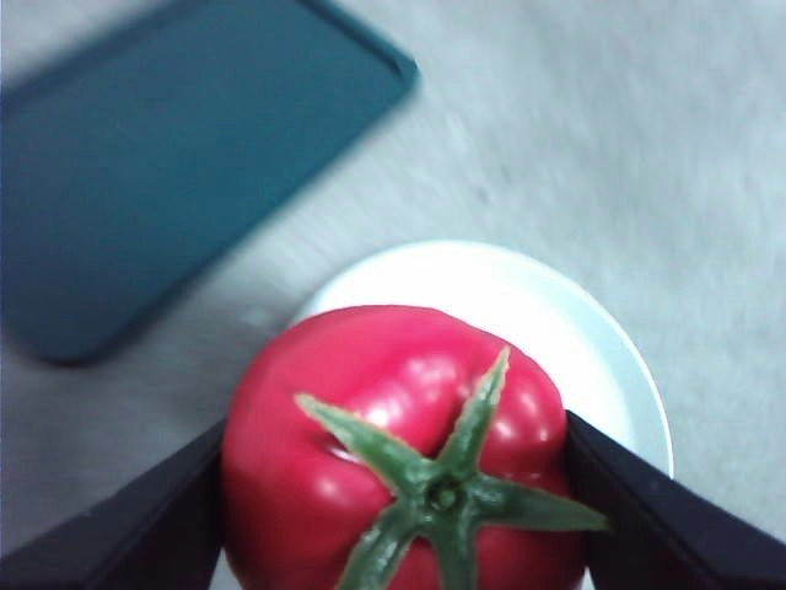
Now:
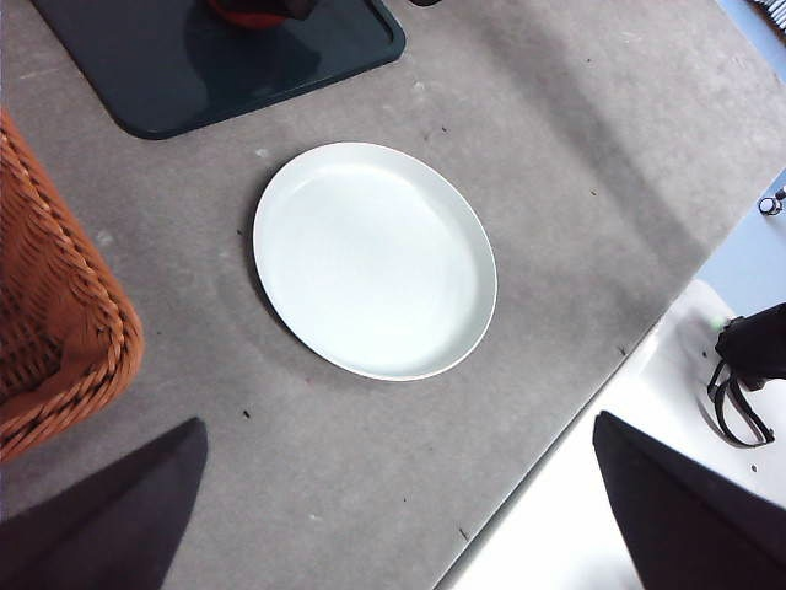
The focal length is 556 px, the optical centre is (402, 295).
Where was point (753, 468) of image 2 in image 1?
out of view
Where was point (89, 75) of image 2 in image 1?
out of view
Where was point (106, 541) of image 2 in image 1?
on the gripper
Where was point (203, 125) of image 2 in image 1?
[158, 308]
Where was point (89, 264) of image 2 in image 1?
out of view
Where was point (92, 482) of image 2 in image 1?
on the gripper
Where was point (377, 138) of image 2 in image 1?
[414, 225]
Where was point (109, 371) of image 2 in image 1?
out of view
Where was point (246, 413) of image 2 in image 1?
out of view
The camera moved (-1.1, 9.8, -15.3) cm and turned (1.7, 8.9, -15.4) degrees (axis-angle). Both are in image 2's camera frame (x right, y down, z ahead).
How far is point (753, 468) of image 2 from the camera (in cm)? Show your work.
In image 1: out of view, so can't triangulate
Depth ≈ 50.3 cm
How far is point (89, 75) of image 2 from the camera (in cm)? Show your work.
In image 1: out of view, so can't triangulate
Depth ≈ 37.0 cm
